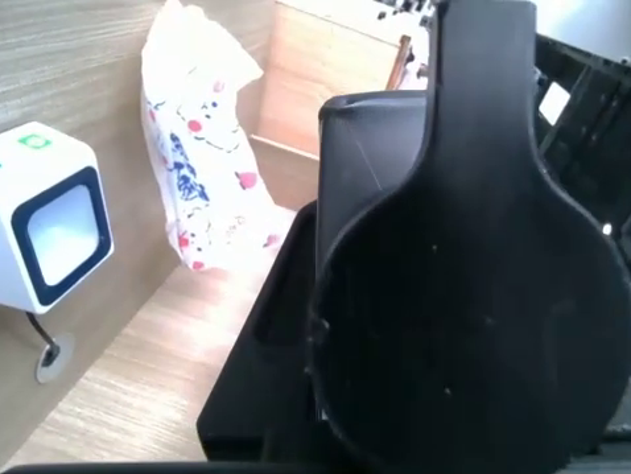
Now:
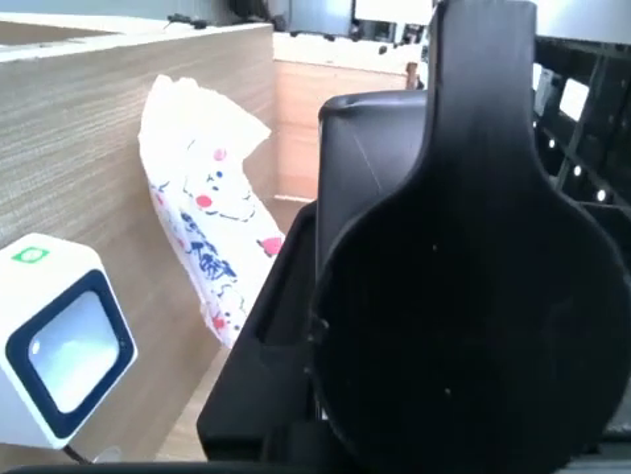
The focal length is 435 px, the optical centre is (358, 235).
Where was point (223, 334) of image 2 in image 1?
[185, 253]
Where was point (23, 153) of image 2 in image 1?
[38, 46]
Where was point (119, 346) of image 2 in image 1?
[99, 239]
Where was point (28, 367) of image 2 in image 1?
[26, 237]
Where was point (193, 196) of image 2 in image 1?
[185, 119]
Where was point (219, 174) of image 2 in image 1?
[214, 105]
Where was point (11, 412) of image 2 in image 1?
[4, 272]
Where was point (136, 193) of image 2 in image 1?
[126, 104]
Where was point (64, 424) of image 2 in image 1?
[46, 294]
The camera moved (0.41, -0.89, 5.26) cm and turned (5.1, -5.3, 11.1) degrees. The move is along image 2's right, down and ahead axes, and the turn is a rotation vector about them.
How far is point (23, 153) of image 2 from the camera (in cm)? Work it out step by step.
Match in image 1: (38, 46)
Lens distortion: small
Corrected for the turn = (38, 46) rotated by (-5.1, 5.3, -11.1) degrees = (80, 155)
Disparity in x = 80 − 23 = 57 px
Pixels from centre = 80 − 358 = -278 px
Depth = (focal length × move right − pixels from centre × move ahead) / disparity = (435 × 0.41 − (-278) × 5.26) / 57 = (178.35 − (-1462.28)) / 57 = 1640.63 / 57 = 28.8 cm
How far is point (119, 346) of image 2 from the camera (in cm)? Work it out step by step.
Match in image 1: (99, 239)
Lens distortion: small
Corrected for the turn = (99, 239) rotated by (-5.1, 5.3, -11.1) degrees = (157, 321)
Disparity in x = 157 − 119 = 38 px
Pixels from centre = 157 − 358 = -201 px
Depth = (focal length × move right − pixels from centre × move ahead) / disparity = (435 × 0.41 − (-201) × 5.26) / 38 = (178.35 − (-1057.26)) / 38 = 1235.61 / 38 = 32.5 cm
